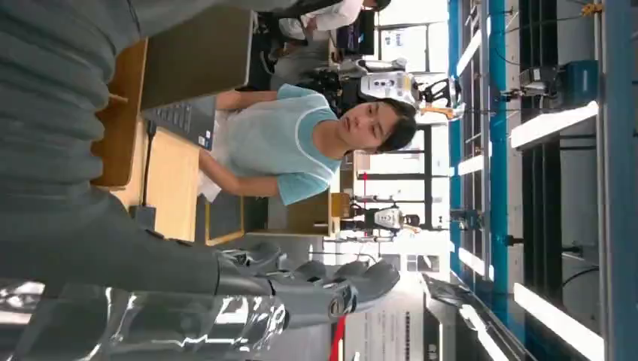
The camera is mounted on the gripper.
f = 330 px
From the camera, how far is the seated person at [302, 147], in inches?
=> 42.7 inches
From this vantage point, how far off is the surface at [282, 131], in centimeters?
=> 110.4 centimeters
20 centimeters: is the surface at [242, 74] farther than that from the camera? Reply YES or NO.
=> YES
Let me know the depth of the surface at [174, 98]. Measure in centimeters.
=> 43.1 centimeters
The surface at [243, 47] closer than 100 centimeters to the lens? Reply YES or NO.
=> YES
